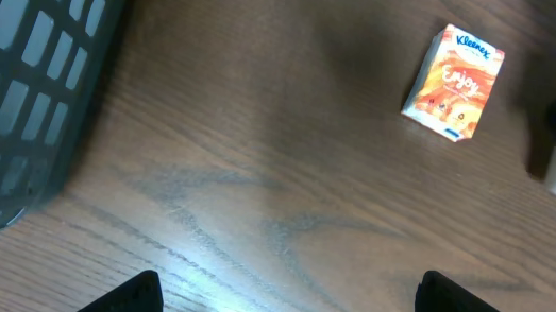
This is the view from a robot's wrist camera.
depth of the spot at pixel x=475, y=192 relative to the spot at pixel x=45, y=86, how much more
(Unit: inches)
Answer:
3.2in
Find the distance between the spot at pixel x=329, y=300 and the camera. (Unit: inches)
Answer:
10.1in
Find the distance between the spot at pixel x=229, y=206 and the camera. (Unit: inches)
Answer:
10.3in
